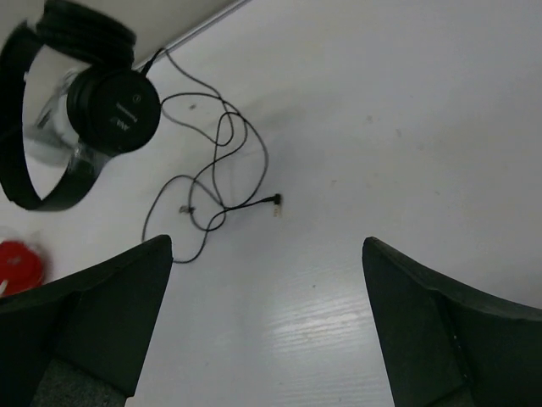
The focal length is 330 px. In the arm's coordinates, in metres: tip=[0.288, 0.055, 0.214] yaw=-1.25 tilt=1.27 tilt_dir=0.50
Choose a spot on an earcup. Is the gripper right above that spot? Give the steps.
Earcup: at (72, 29)
Where the gripper would land: (374, 286)
Gap right in the image ≈ -0.144 m
Gap up in the image ≈ 0.165 m
Image right, in the arm's axes = (cos(yaw), sin(yaw)) = (cos(-1.25), sin(-1.25)) = (0.315, -0.949)
Image up, in the arm's axes = (-sin(yaw), cos(yaw)) = (0.949, 0.315)
Move = gap right × image right + gap up × image up = -0.144 × (0.315, -0.949) + 0.165 × (0.949, 0.315) = (0.111, 0.189) m
Target = tip + move = (0.288, 0.055) + (0.111, 0.189) = (0.399, 0.244) m
Length of the move = √(0.111² + 0.189²) = 0.219 m
Lined up (within 0.02 m)? 0.219 ≥ 0.02, so no
